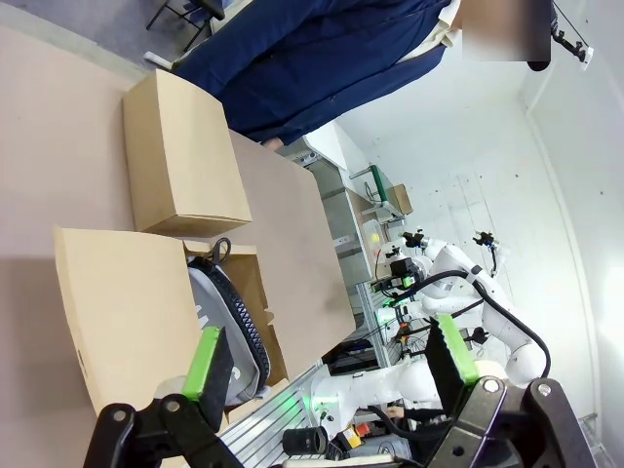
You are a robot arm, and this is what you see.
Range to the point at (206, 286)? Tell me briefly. About 0.45 metres from the camera.
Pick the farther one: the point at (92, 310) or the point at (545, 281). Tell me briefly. I think the point at (545, 281).
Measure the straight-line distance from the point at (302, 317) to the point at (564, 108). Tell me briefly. Looks like 3.12 metres.
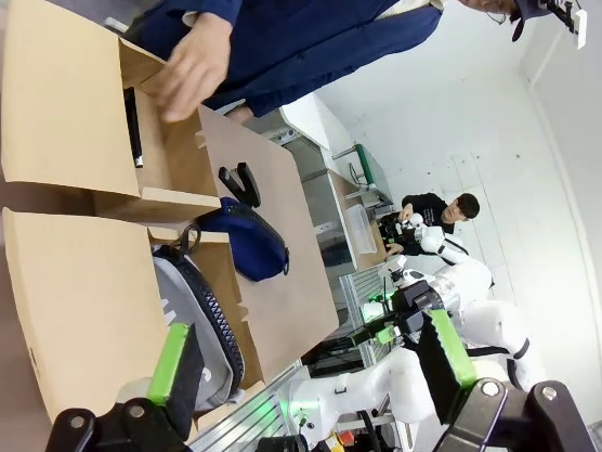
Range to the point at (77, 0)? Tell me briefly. About 1.25 metres from the camera.
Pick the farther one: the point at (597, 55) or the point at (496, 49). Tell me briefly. I think the point at (496, 49).
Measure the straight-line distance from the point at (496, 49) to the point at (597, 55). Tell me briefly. Looks like 1.00 metres.
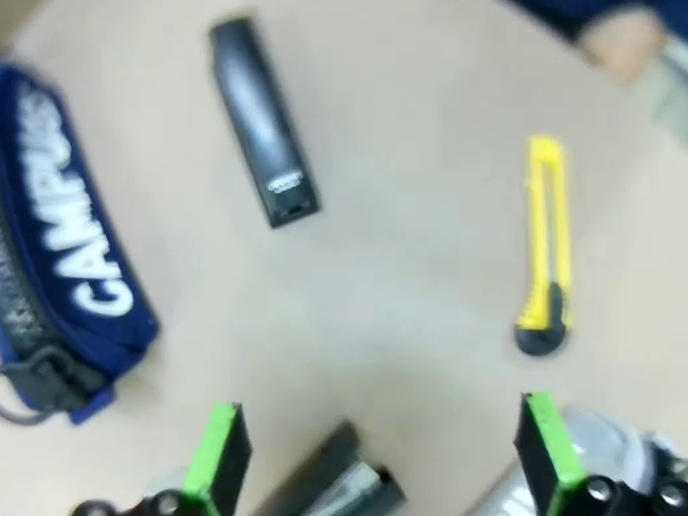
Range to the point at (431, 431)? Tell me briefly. About 0.28 metres from the camera.
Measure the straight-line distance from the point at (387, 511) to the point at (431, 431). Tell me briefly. Looks like 0.06 metres.
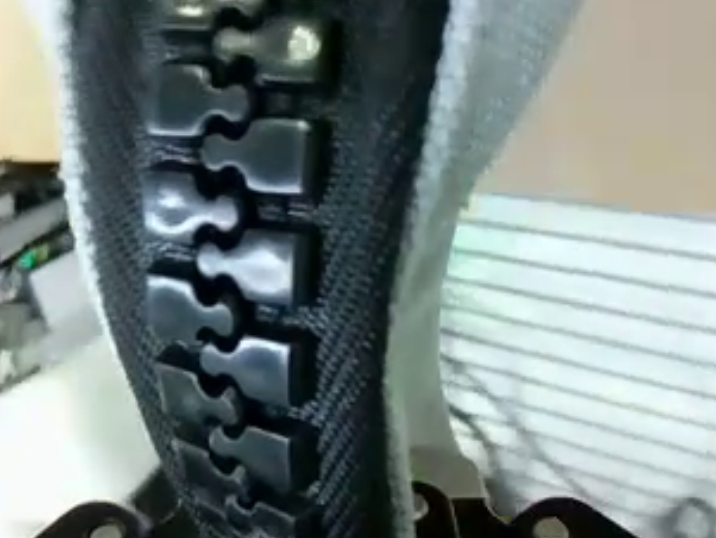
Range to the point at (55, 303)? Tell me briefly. About 2.26 metres from the camera.
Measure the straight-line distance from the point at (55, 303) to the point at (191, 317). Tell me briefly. Looks like 2.34 metres.
